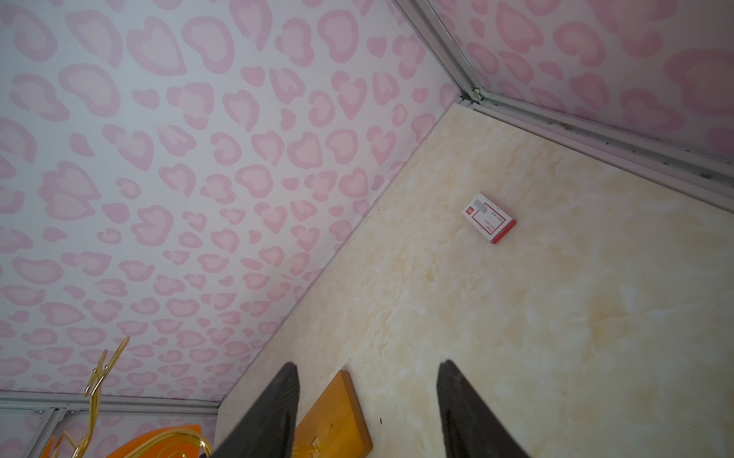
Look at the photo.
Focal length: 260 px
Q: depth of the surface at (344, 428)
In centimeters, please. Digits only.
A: 40.3
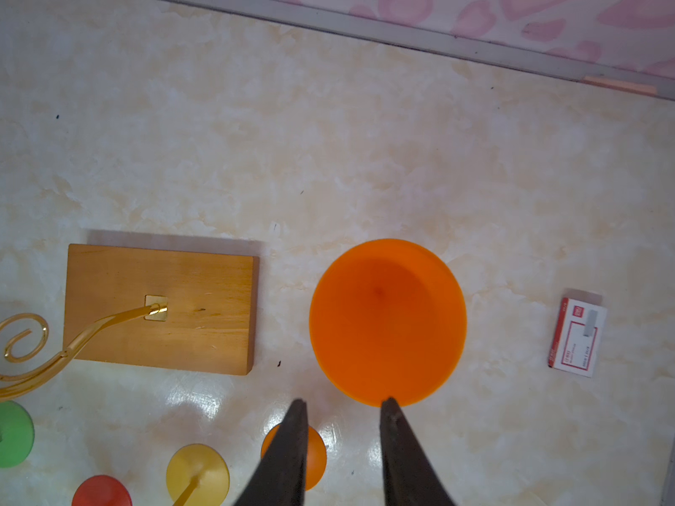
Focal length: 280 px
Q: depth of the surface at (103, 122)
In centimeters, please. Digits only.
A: 34.1
